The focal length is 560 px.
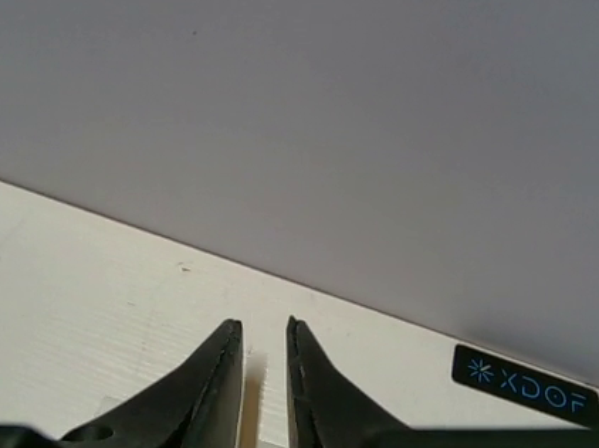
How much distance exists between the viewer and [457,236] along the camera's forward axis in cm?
35.2

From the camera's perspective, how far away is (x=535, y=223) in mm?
329

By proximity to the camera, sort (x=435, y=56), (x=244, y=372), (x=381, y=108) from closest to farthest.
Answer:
(x=435, y=56), (x=381, y=108), (x=244, y=372)

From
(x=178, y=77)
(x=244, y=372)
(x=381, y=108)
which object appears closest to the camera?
(x=381, y=108)

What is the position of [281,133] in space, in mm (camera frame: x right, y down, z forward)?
(-11, -53, 338)

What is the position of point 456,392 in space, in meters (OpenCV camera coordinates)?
(0.110, 0.118, 0.383)

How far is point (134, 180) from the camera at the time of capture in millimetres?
400

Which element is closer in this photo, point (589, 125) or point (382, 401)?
point (589, 125)

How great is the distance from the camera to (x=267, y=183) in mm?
367

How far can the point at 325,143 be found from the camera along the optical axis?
0.33 m

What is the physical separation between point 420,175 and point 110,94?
0.20m

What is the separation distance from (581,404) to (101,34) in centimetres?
40.4

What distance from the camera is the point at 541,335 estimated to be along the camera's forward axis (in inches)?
15.33

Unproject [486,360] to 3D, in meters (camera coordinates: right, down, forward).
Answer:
(0.138, 0.101, 0.405)

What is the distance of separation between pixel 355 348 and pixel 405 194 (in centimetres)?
12.0

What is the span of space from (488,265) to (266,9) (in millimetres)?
207

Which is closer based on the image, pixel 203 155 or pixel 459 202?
pixel 459 202

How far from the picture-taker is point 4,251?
395 mm

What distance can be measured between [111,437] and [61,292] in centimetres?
34.2

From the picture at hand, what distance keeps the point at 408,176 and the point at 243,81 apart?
0.11 metres

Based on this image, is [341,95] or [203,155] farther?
[203,155]

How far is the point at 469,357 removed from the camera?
1.327ft

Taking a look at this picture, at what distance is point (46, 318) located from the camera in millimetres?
364
